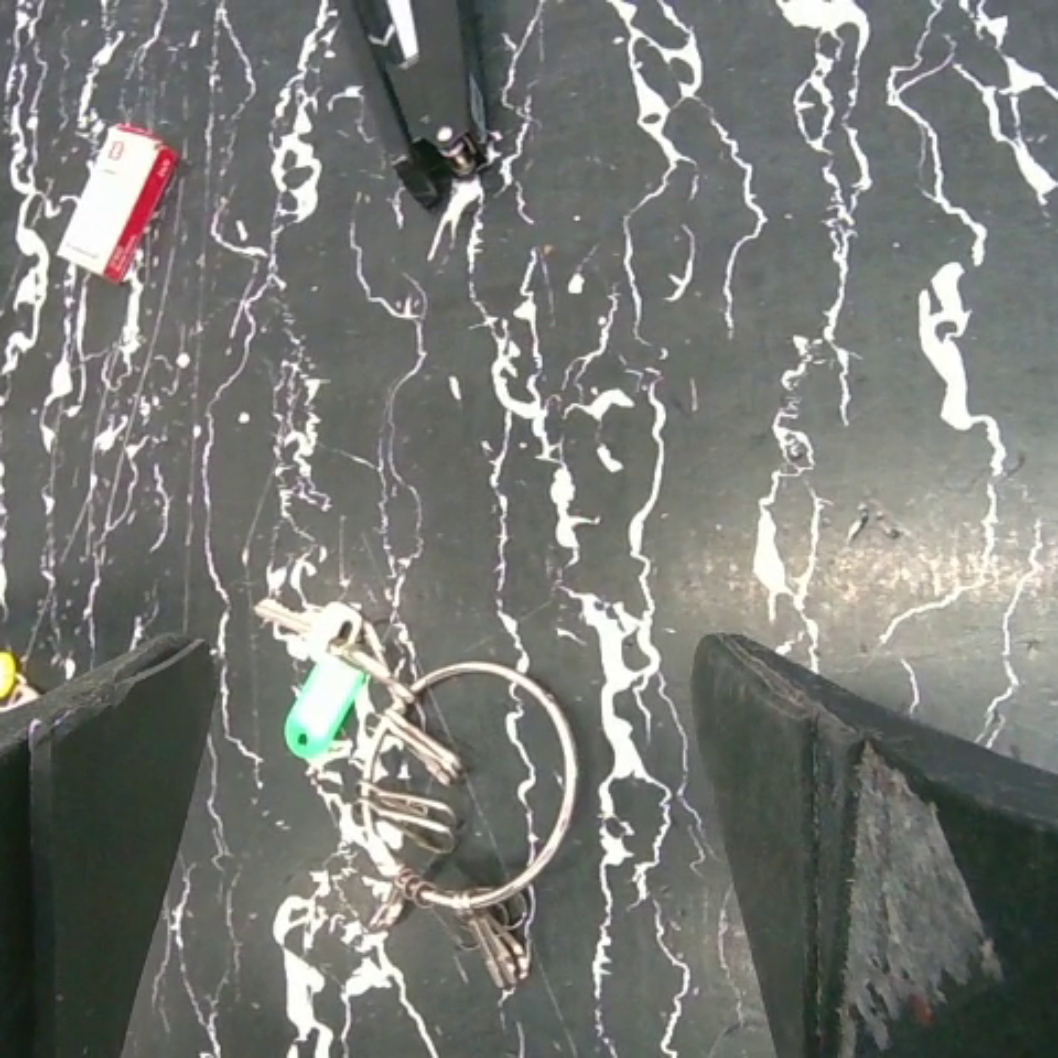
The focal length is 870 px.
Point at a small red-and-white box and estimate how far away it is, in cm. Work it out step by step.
Position in the image: (128, 177)
Edges: (89, 270), (149, 133)
Size in pixels = √((149 - 89)² + (270 - 133)²) = 150 px
Real size ≈ 7.2 cm
Distance from the camera = focal length × real size / size in pixels = 870 × 7.2 / 150 = 41.8 cm
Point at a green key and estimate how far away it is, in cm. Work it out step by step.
Position in the image: (329, 693)
Edges: (296, 753), (345, 664)
Size in pixels = √((345 - 296)² + (753 - 664)²) = 102 px
Real size ≈ 4.1 cm
Distance from the camera = focal length × real size / size in pixels = 870 × 4.1 / 102 = 35.0 cm
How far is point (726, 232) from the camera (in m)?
0.30
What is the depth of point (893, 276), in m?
0.27
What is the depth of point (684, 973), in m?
0.27
